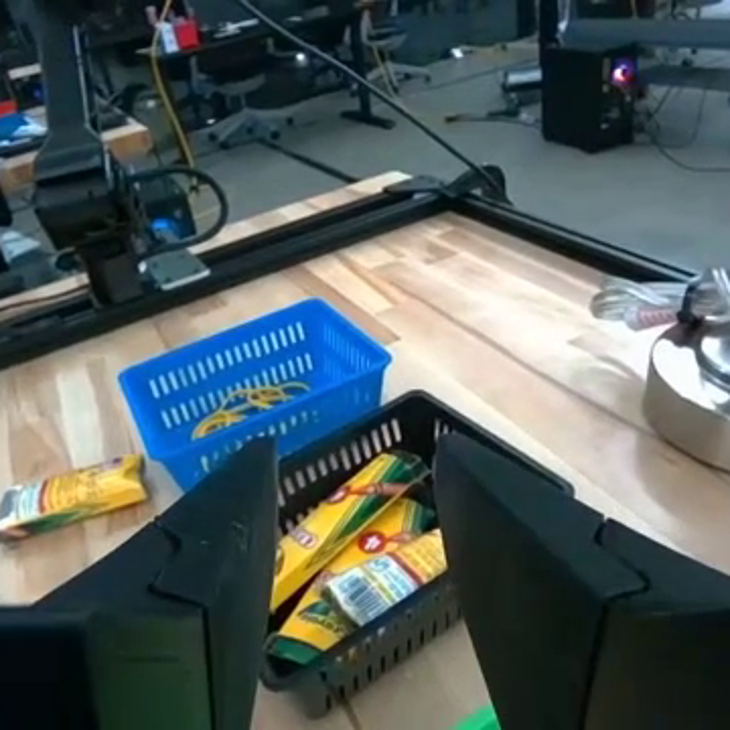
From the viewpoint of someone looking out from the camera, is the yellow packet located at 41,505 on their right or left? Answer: left
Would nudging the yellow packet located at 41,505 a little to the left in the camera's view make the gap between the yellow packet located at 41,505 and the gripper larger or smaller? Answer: larger
